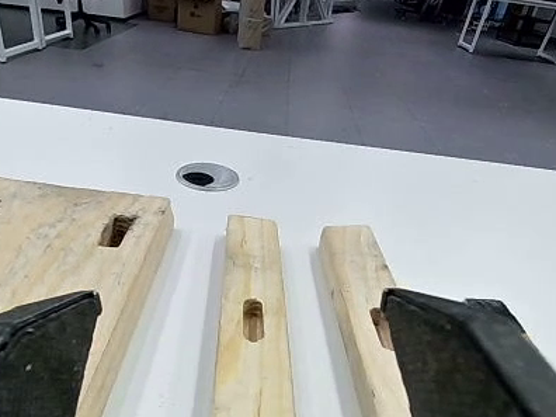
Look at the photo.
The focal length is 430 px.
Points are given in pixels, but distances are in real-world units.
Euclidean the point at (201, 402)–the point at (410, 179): 0.34 m
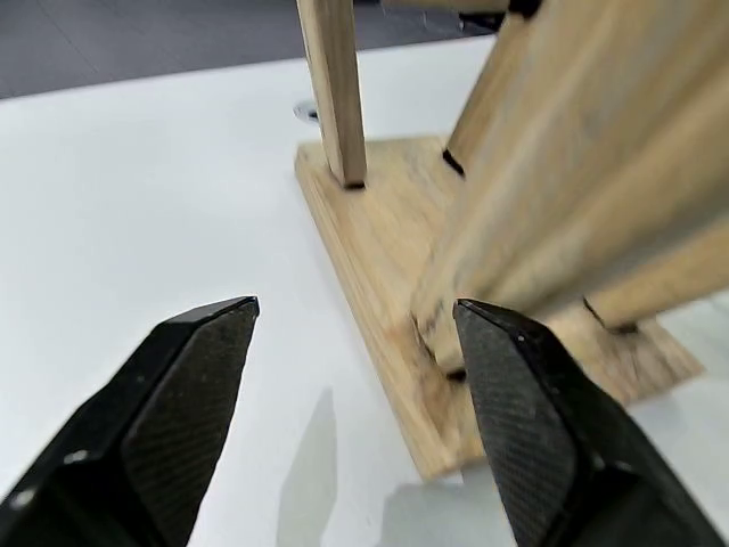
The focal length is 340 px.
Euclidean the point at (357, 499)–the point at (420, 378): 0.05 m
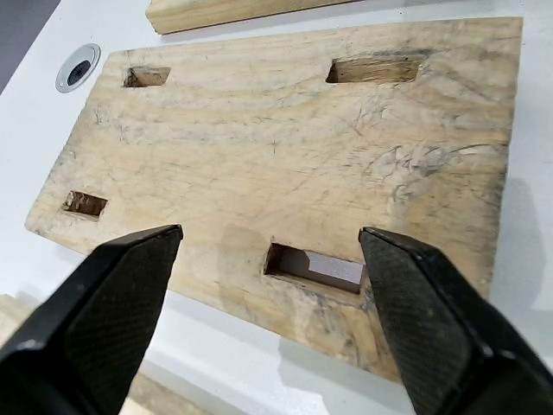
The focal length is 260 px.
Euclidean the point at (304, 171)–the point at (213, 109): 0.07 m
